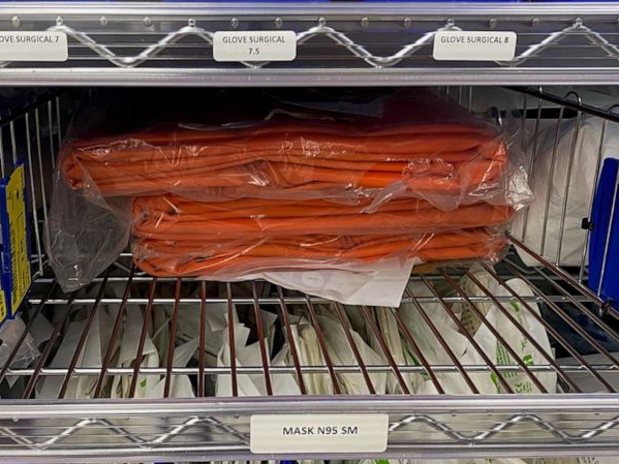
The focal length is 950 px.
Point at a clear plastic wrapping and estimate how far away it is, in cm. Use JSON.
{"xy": [298, 188], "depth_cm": 76.2}
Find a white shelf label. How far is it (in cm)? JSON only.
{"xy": [318, 433], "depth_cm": 66.5}
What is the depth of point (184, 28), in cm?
60.7
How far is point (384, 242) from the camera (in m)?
0.805
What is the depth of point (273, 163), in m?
0.757
